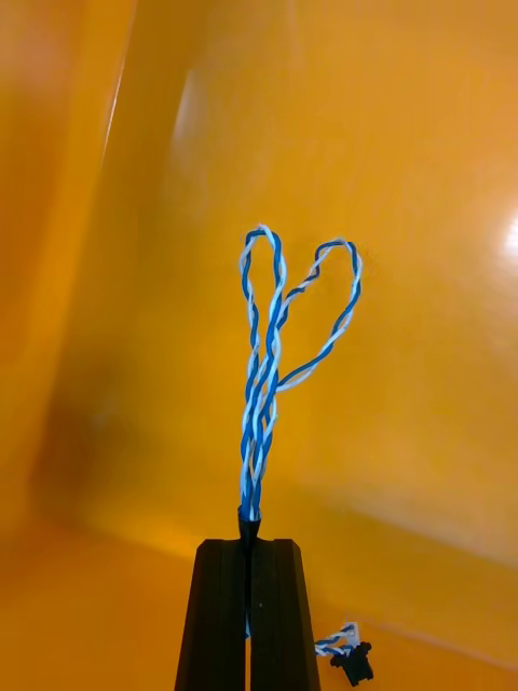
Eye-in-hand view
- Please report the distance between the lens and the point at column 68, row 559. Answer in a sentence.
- In this image, the depth of the point at column 68, row 559 is roughly 15.9 cm.
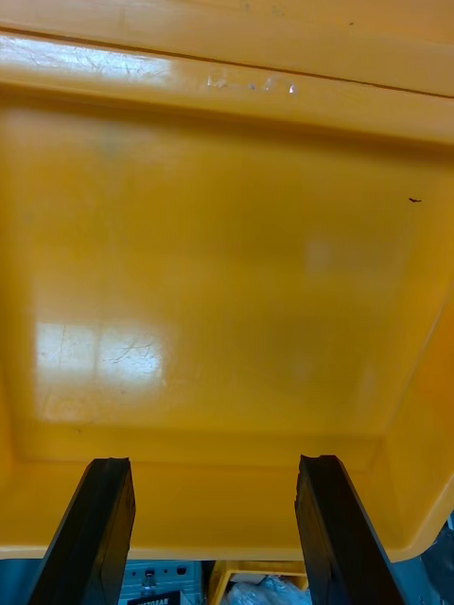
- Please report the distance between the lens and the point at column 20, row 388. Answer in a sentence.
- In this image, the depth of the point at column 20, row 388 is roughly 26.4 cm.
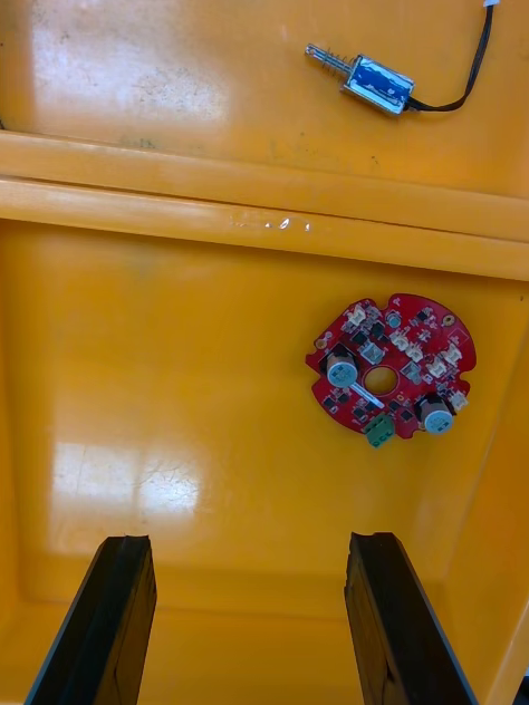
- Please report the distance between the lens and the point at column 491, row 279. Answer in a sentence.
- In this image, the depth of the point at column 491, row 279 is roughly 24.5 cm.
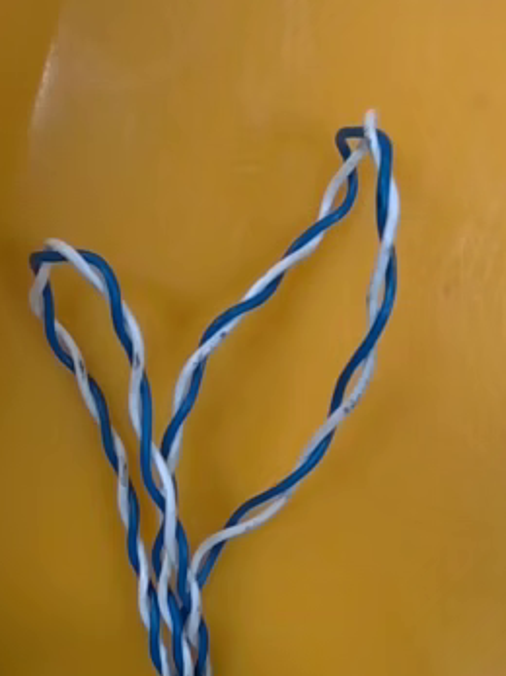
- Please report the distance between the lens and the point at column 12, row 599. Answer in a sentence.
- In this image, the depth of the point at column 12, row 599 is roughly 9.5 cm.
